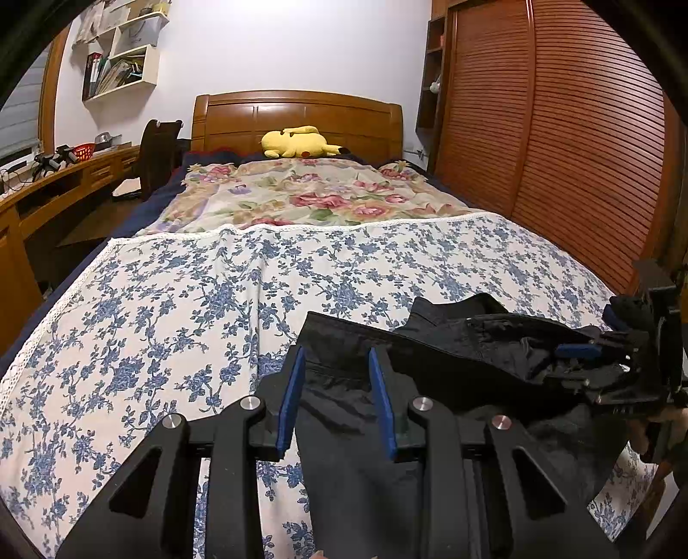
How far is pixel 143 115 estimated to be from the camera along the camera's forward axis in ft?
3.326

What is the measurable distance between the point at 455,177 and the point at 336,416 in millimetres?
1334

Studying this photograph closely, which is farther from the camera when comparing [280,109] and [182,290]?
[280,109]

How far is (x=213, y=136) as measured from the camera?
1.174 meters

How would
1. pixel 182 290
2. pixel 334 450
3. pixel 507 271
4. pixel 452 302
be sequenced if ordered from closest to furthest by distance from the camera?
pixel 334 450 → pixel 182 290 → pixel 452 302 → pixel 507 271

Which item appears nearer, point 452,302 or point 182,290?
point 182,290

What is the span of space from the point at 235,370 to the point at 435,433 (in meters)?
0.228

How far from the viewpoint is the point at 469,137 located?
100.4 centimetres

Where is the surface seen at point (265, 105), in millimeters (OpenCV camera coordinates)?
(-401, -1037, 1191)

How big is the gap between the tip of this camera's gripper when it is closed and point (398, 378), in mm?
46

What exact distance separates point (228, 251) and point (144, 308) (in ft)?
0.624

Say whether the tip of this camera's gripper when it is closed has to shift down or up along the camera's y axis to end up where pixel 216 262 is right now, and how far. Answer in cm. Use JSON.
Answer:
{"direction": "up", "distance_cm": 8.0}

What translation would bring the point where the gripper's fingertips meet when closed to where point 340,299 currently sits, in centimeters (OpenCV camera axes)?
(0.5, -2.3, 24.3)

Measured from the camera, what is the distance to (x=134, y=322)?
0.898 feet

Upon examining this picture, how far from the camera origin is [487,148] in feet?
2.999

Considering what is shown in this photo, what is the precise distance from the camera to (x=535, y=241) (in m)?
0.589

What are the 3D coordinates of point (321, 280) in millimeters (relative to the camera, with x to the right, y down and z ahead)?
(-24, -15, 409)

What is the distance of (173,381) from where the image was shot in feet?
0.723

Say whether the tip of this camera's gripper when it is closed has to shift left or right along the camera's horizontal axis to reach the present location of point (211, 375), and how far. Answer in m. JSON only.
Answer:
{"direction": "left", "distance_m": 0.126}

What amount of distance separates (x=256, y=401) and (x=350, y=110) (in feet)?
5.456

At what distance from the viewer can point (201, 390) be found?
219 millimetres

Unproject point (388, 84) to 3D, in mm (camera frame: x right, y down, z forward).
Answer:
(326, -1308, 1290)

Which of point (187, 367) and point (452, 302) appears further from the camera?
point (452, 302)

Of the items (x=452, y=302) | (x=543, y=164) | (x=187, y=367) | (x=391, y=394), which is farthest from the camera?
(x=543, y=164)

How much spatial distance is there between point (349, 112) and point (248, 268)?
139.2 cm

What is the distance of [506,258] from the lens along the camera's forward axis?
53.5 centimetres

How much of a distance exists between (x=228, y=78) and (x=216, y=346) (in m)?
1.596
